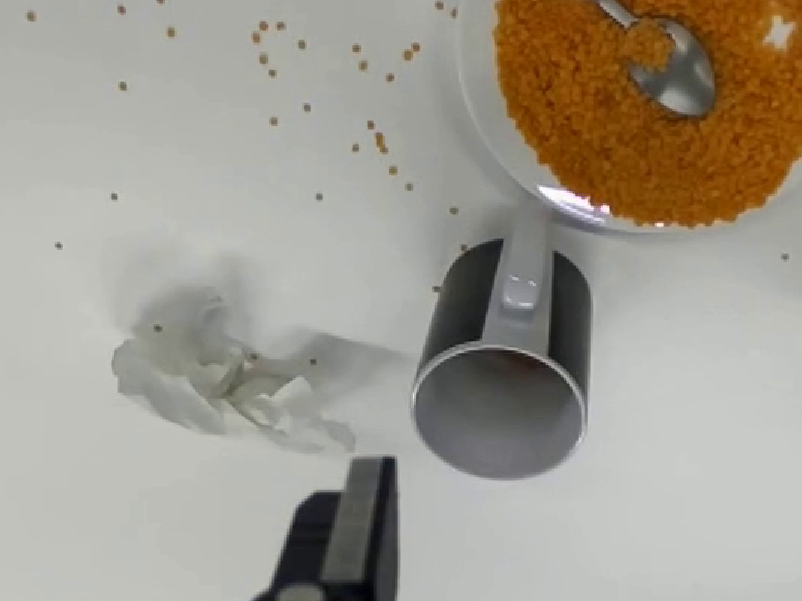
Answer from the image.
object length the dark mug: 12.3 cm
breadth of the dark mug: 8.0 cm
